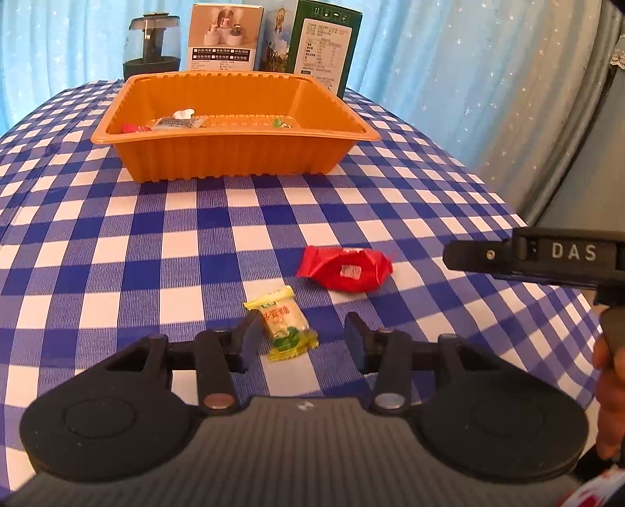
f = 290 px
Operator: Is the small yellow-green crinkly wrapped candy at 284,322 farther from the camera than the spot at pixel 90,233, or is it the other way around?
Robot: The spot at pixel 90,233
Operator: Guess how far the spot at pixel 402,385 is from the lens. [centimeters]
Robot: 6.5 centimeters
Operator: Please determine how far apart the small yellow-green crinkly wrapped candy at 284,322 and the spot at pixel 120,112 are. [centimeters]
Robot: 26.1 centimeters
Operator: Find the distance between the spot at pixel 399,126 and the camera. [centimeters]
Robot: 50.7 centimeters
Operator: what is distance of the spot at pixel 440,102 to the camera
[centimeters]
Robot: 79.2 centimeters
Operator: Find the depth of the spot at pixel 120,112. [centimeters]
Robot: 23.1 centimeters
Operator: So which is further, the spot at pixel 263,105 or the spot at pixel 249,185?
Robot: The spot at pixel 263,105
